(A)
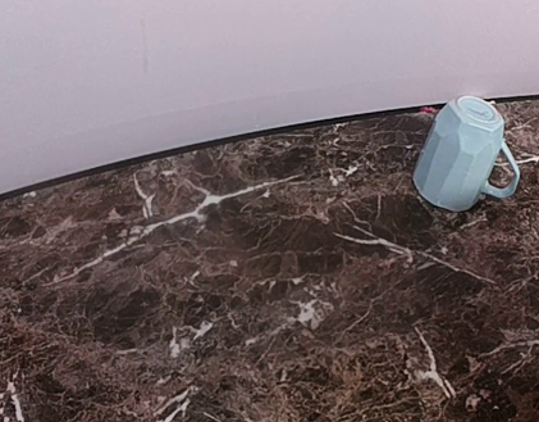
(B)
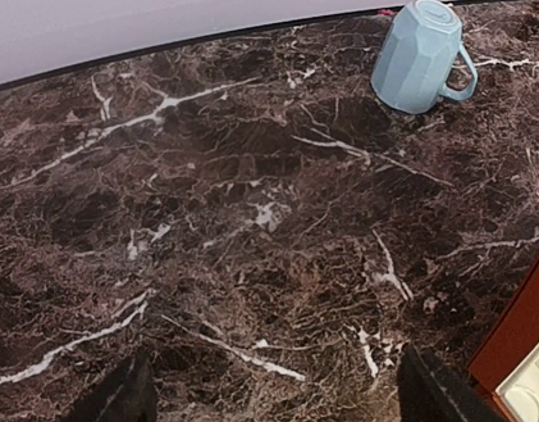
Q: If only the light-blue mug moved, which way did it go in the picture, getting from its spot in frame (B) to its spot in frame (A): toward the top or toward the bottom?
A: toward the bottom
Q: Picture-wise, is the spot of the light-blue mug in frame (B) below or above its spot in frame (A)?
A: above
